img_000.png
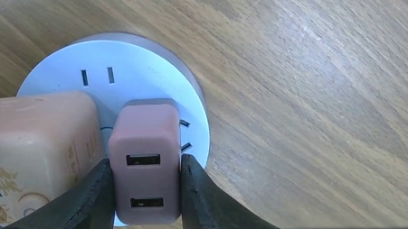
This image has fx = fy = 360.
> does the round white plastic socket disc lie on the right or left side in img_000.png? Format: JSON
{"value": "left"}
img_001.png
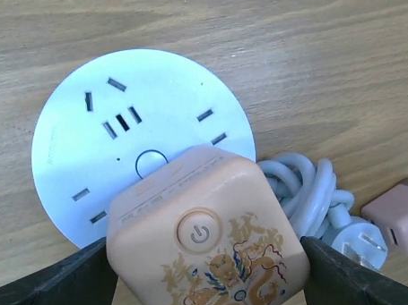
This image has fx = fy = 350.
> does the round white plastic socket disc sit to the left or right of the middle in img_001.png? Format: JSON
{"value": "left"}
